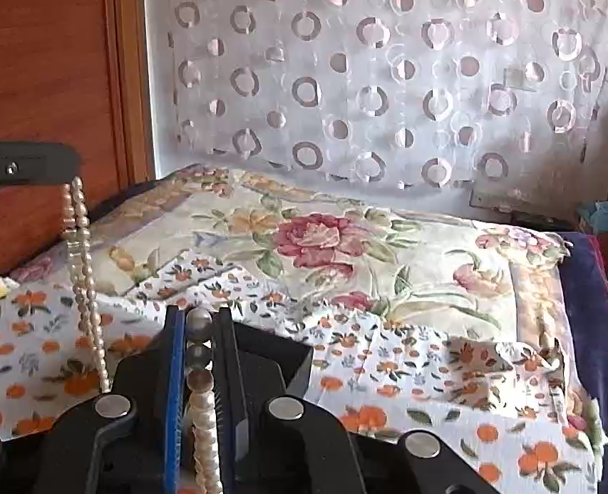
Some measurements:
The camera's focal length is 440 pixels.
From the surface at (191, 154) to the surface at (420, 152) it is 1.24 m.
The surface at (174, 61) and the surface at (18, 214) differ in depth, and the closer of them is the surface at (18, 214).
In camera coordinates, the surface at (130, 229) has a depth of 1.09 m.
The camera's distance to the surface at (191, 154) is greater than its distance to the surface at (420, 152) by 0.32 m.
Measured from the camera, the closer of the surface at (514, 236) and the surface at (441, 390) is the surface at (441, 390).
